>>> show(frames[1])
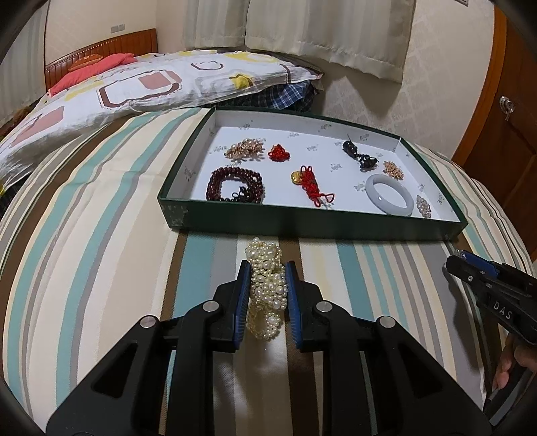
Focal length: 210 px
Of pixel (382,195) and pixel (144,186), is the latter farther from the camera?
no
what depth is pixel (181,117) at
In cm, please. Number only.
33.5
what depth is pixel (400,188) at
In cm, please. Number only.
23.2
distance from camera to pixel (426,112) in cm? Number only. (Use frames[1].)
59.2
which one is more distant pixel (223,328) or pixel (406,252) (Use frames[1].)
pixel (406,252)
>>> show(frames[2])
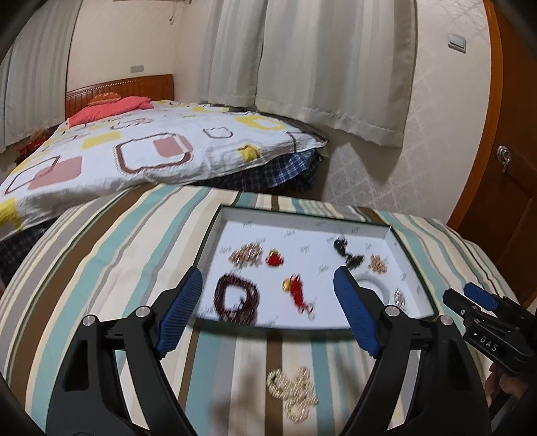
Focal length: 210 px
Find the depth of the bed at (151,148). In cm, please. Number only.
57.0
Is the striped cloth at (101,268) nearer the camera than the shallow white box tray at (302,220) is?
yes
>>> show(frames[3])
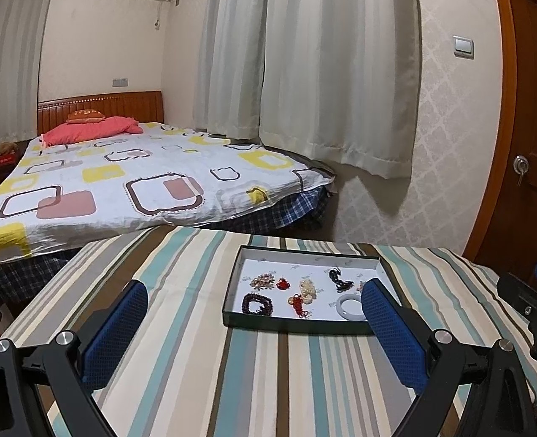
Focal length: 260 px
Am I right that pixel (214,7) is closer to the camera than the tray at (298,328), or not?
no
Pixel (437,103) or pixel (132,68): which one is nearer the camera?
pixel (437,103)
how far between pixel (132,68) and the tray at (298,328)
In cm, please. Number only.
288.7
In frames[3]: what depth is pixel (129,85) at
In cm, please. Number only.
220.6
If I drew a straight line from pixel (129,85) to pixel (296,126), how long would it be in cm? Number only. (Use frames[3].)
210.7
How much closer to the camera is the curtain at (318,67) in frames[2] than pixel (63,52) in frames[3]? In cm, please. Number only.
76.8
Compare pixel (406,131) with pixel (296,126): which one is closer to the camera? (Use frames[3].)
pixel (406,131)
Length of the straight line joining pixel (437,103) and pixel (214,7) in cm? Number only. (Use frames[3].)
161.5
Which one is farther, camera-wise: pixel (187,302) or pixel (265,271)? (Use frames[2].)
pixel (265,271)
